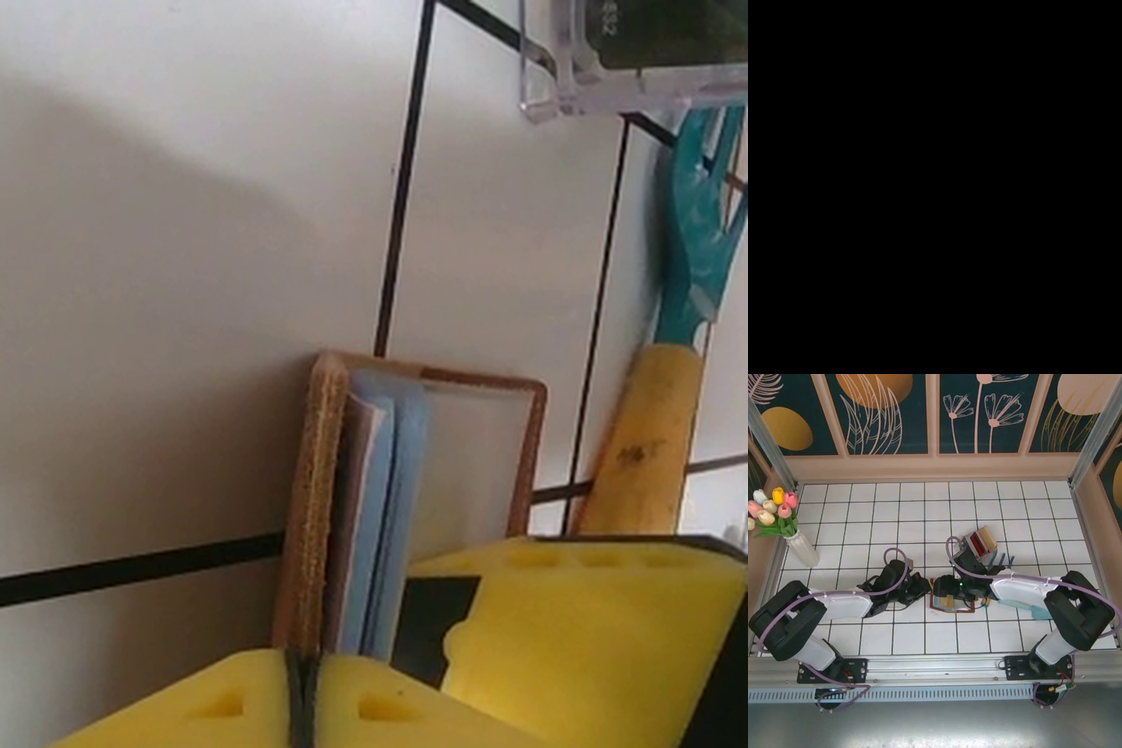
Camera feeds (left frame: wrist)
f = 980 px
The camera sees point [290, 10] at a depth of 14.6 centimeters.
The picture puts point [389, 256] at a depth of 17.9 centimeters.
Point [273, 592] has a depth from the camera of 16.6 centimeters.
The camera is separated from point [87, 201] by 12.1 centimeters.
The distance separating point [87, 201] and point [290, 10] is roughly 4.8 centimeters.
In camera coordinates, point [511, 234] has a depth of 21.5 centimeters.
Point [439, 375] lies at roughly 19.7 centimeters from the camera.
